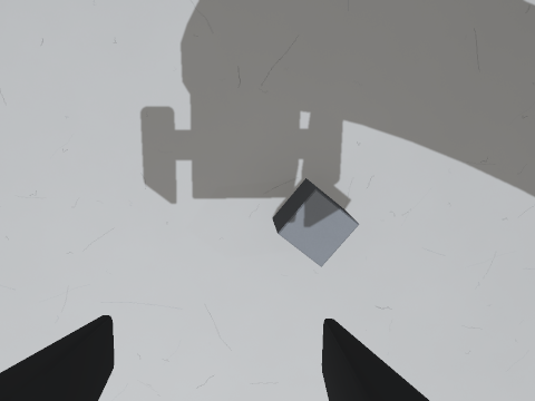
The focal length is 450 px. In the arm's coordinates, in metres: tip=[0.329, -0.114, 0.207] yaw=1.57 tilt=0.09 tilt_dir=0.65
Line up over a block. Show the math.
Block: at (313, 223)
Where the gripper would land: (222, 228)
Gap right in the picture ~ 0.046 m
Gap up in the picture ~ 0.011 m
Picture right, in the arm's axes = (cos(yaw), sin(yaw)) = (cos(1.57), sin(1.57)) = (0.001, 1.000)
Picture up, in the arm's axes = (-sin(yaw), cos(yaw)) = (-1.000, 0.001)
Move = gap right * picture right + gap up * picture up = 0.046 * (0.001, 1.000) + 0.011 * (-1.000, 0.001) = (-0.011, 0.046) m
Target = tip + move = (0.329, -0.114) + (-0.011, 0.046) = (0.318, -0.068) m
Length of the move = sqrt((-0.011)**2 + 0.046**2) = 0.047 m
Lined up before moving (within 0.02 m)? 0.047 >= 0.02, so no
